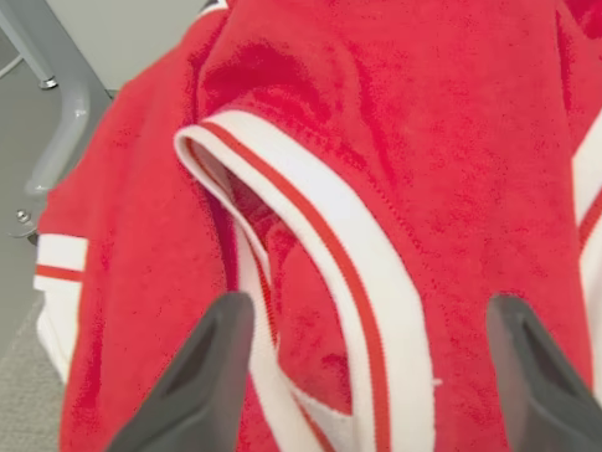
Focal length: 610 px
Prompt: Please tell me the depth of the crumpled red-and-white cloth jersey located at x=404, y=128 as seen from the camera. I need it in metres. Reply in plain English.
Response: The distance from the camera to the crumpled red-and-white cloth jersey located at x=404, y=128 is 0.164 m.

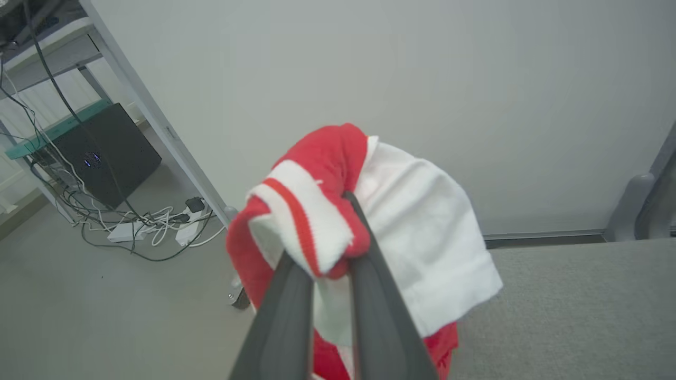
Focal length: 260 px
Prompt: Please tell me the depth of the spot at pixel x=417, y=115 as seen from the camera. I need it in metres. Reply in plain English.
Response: The distance from the camera to the spot at pixel x=417, y=115 is 0.470 m.

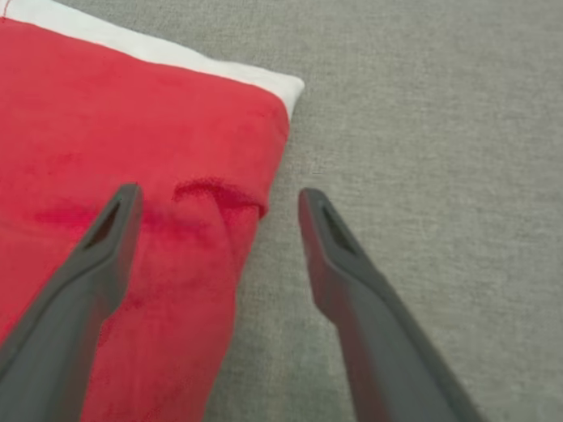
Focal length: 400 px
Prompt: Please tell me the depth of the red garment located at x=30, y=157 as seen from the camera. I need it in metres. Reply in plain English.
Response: The distance from the camera to the red garment located at x=30, y=157 is 0.127 m.

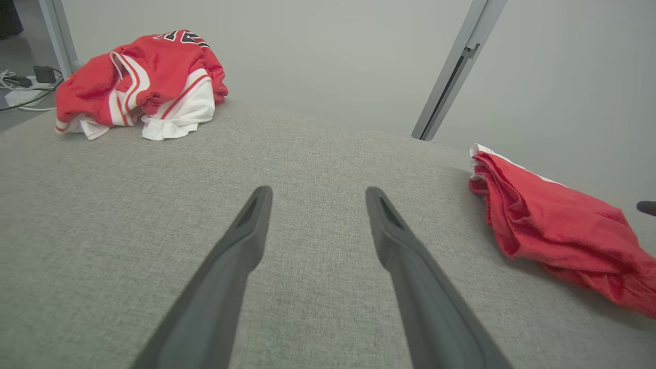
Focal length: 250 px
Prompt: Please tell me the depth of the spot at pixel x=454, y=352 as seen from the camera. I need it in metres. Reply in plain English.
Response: The distance from the camera to the spot at pixel x=454, y=352 is 0.049 m.

